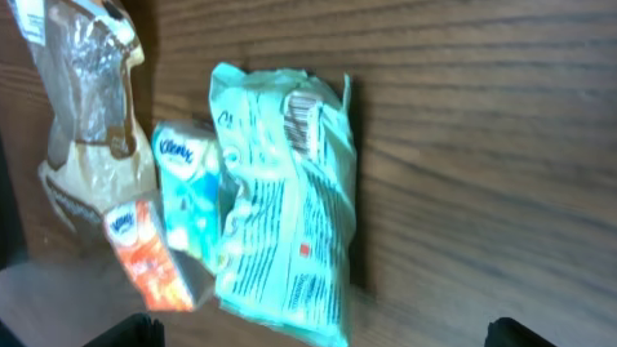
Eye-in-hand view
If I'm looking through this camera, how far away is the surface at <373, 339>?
Approximately 8.0 inches.

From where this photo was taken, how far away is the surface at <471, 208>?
That's 6.1 inches.

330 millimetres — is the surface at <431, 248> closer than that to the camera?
Yes.

